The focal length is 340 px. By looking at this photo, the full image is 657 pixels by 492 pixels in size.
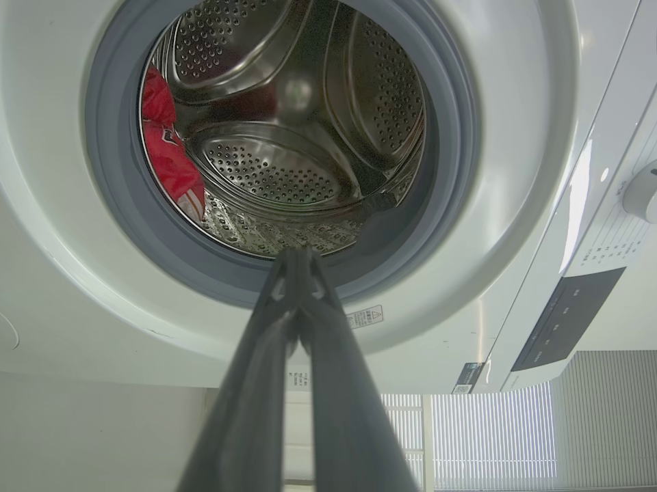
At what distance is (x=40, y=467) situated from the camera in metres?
0.586

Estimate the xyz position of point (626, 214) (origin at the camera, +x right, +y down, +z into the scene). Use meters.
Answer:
(0.279, -0.029, 0.328)

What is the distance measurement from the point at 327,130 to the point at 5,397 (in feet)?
2.429

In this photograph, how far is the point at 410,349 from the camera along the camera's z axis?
40.9cm

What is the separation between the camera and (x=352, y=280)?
374 millimetres

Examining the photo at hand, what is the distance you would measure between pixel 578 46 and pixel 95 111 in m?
0.377

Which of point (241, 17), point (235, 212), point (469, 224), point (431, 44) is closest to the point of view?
point (431, 44)

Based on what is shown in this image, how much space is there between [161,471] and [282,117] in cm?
120.8

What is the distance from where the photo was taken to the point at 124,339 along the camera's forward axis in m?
0.394

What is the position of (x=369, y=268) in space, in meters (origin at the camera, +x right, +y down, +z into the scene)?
(0.043, 0.025, 0.372)

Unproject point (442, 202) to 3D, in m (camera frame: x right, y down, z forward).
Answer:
(0.105, -0.040, 0.321)

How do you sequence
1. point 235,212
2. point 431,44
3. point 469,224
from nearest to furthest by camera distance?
point 431,44 → point 469,224 → point 235,212

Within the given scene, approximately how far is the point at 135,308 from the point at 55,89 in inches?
9.52

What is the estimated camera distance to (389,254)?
36.1 centimetres

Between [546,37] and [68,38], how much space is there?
359mm

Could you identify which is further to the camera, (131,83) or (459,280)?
(459,280)

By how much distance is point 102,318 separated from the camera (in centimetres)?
37.4

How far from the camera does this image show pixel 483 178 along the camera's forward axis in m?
0.312

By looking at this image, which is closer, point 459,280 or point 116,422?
point 459,280

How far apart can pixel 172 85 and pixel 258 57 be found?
6.71 inches

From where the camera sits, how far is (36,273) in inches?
13.30

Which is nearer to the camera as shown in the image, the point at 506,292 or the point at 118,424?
the point at 506,292

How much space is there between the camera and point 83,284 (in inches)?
13.79
